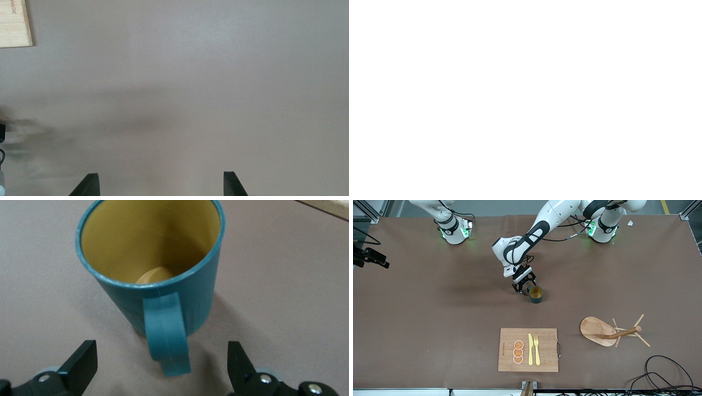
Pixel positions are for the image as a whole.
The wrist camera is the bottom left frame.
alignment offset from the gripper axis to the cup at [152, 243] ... 10 mm to the left; 81 mm up
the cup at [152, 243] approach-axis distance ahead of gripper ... 30 mm
